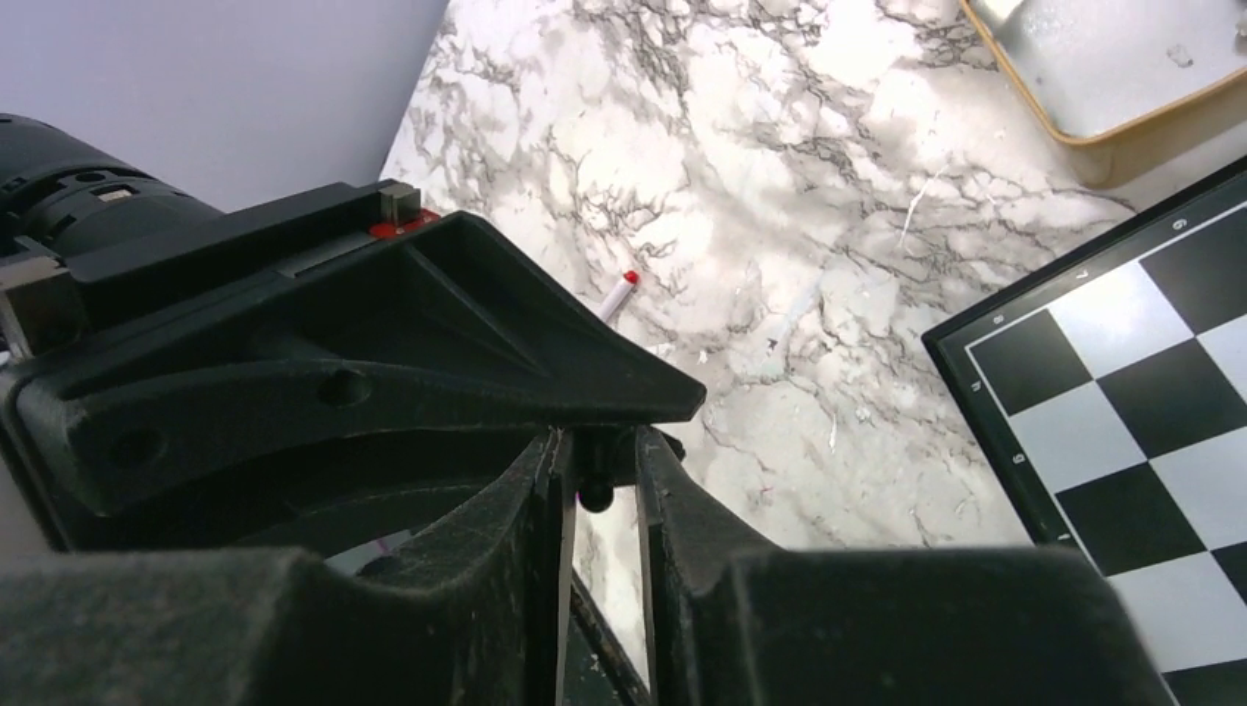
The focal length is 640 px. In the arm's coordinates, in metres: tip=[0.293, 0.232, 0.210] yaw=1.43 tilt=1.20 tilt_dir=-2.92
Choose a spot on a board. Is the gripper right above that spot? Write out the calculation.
Board: at (1093, 361)
Going straight down, the gripper lands at: (611, 437)
Error right in the image: about 0.076 m
Error up in the image: about 0.031 m
Image right, in the arm's axes = (cos(yaw), sin(yaw)) = (cos(1.43), sin(1.43)) = (0.140, 0.990)
Image up, in the arm's axes = (-sin(yaw), cos(yaw)) = (-0.990, 0.140)
Move = error right * image right + error up * image up = 0.076 * (0.140, 0.990) + 0.031 * (-0.990, 0.140) = (-0.020, 0.080) m
Target = tip + move = (0.293, 0.232) + (-0.020, 0.080) = (0.273, 0.312) m
Distance to move = sqrt((-0.020)^2 + 0.080^2) = 0.082 m
Lined up (within 0.02 m)? 0.082 >= 0.02, so no
